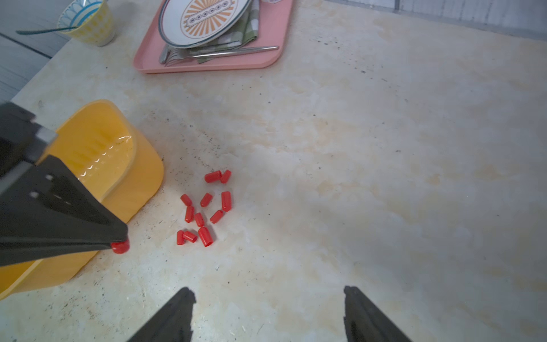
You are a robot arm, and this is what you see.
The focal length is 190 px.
In the end effector frame, the vertical misalignment between the approach axis and the pink tray at 266,56 is 11.7 cm up.
Judging by eye, the pink tray at 266,56 is 31.6 cm from the camera.
Along the tool axis, the yellow storage box at 118,154 sits beyond the tool tip by 23.9 cm.
The left/right gap between the gripper fingers and the yellow storage box at 118,154 measures 25.6 cm left.
